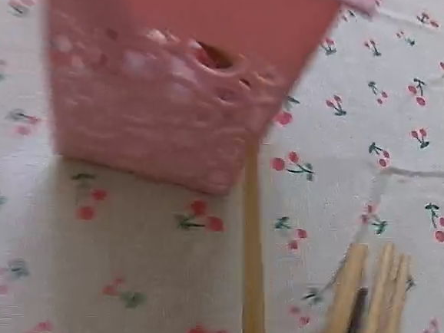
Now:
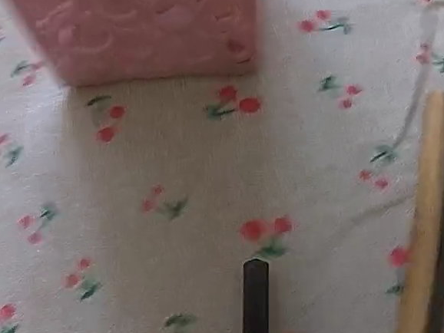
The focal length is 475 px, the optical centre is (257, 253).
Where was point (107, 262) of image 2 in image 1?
[63, 331]
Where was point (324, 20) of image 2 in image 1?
[294, 162]
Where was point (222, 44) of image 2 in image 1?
[212, 169]
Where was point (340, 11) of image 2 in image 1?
[309, 156]
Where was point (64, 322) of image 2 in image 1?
out of view
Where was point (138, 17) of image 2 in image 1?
[153, 127]
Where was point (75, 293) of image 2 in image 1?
out of view
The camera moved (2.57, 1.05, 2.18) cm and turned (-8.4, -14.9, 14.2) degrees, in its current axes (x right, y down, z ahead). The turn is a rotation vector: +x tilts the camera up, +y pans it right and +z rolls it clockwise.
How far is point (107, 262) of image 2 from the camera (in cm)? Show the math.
Same point in image 1: (63, 331)
Lens distortion: too large to triangulate
Depth ≈ 13.3 cm
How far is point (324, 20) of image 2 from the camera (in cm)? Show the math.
Same point in image 1: (294, 162)
Lens distortion: too large to triangulate
Depth ≈ 15.3 cm
